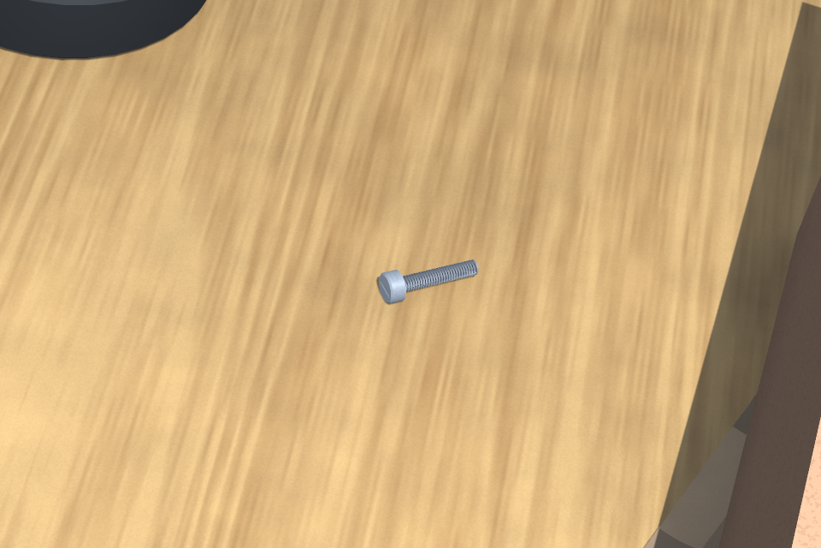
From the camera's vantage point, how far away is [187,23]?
93.3 centimetres

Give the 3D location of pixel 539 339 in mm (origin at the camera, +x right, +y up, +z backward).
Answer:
(46, -23, -852)

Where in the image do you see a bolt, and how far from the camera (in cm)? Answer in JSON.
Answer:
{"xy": [402, 284], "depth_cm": 84.5}

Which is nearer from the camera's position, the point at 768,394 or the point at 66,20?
the point at 768,394

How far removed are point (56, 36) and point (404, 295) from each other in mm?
171

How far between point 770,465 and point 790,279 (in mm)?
167

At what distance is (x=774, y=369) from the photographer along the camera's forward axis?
808 millimetres

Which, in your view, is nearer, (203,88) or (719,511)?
(719,511)

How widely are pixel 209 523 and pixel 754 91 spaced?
1.037 ft

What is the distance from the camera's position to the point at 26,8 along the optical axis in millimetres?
886

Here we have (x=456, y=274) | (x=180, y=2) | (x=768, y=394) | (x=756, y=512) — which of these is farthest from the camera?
(x=180, y=2)

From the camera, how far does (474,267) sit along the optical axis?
2.821 ft

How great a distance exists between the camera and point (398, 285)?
845 millimetres

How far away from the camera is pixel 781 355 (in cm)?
79.8

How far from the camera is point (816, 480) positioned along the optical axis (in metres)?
0.60

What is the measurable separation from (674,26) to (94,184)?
10.22 inches

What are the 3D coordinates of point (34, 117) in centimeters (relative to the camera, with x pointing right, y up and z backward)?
(-14.0, 5.8, -88.6)

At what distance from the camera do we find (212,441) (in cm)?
79.8
